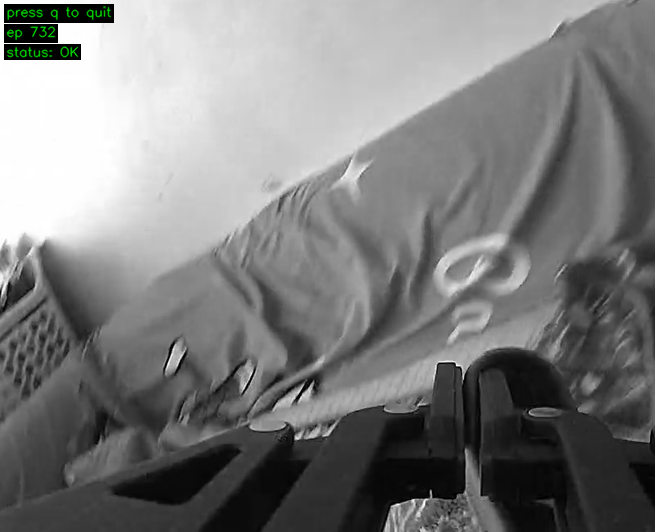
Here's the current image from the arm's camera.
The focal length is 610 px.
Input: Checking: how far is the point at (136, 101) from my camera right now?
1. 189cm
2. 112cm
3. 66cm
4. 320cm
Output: 3. 66cm
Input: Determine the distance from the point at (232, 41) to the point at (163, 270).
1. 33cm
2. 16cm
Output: 1. 33cm
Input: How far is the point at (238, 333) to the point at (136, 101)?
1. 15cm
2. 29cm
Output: 2. 29cm
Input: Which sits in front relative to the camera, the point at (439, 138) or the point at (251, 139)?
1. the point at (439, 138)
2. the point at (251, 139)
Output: 1. the point at (439, 138)
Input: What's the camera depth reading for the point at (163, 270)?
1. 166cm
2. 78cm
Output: 2. 78cm
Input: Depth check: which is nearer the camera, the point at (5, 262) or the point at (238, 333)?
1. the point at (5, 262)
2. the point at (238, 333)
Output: 2. the point at (238, 333)
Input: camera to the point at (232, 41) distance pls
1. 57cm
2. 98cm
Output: 1. 57cm
